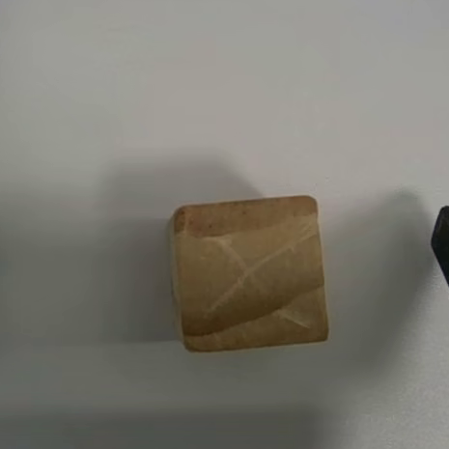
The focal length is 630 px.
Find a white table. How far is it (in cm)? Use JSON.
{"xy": [155, 65], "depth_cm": 14.1}
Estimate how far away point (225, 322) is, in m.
0.110
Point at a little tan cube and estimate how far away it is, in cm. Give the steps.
Position in the image: (249, 274)
Endpoints: (172, 280), (324, 267)
Size in the image = √((324 - 172)² + (280 - 267)²) = 153 px
Actual size ≈ 2.7 cm
Depth = focal length · actual size / size in the image = 630 · 2.7 / 153 = 11.1 cm
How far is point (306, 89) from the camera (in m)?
0.142
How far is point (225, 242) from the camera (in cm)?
11.1
